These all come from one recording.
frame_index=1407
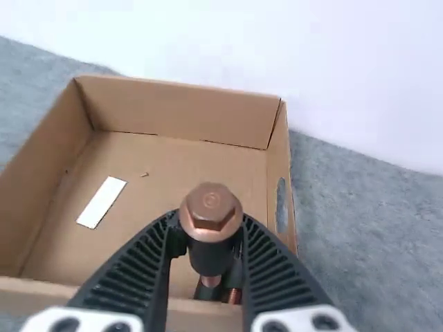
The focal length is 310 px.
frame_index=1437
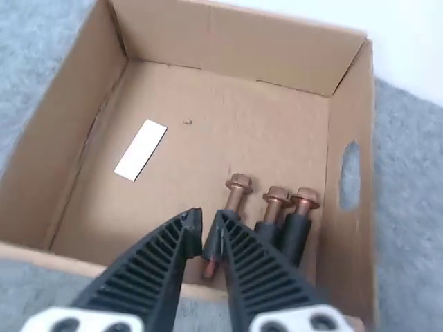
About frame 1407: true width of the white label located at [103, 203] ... 2 centimetres
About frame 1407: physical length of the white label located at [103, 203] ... 5 centimetres
